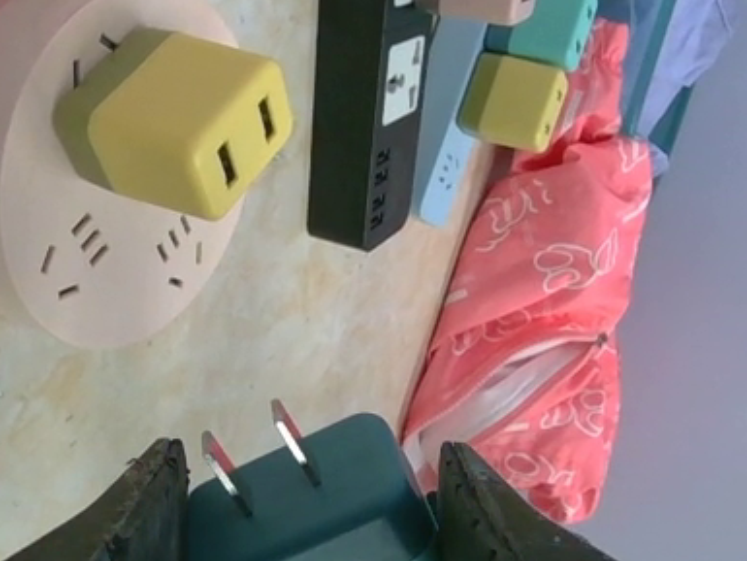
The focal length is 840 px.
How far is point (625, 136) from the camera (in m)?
0.56
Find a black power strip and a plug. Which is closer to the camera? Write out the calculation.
Black power strip: at (371, 20), depth ≈ 33.7 cm
Plug: at (171, 117), depth ≈ 19.6 cm
Depths: 19.6 < 33.7
Answer: plug
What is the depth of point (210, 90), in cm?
20.0
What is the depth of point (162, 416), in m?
0.35
